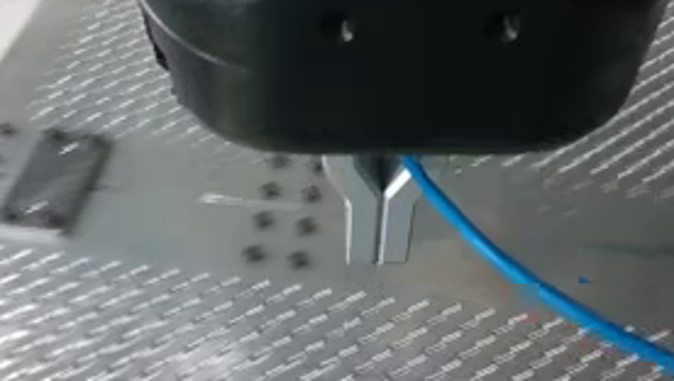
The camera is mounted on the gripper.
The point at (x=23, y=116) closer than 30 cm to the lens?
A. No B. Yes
A
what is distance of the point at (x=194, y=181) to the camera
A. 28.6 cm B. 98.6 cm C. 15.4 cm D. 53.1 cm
D
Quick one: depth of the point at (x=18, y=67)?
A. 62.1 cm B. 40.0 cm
A
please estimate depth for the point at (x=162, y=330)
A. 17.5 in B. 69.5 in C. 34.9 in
A
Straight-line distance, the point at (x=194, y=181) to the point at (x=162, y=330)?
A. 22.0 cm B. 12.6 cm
B
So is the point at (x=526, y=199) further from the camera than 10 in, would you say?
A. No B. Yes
B
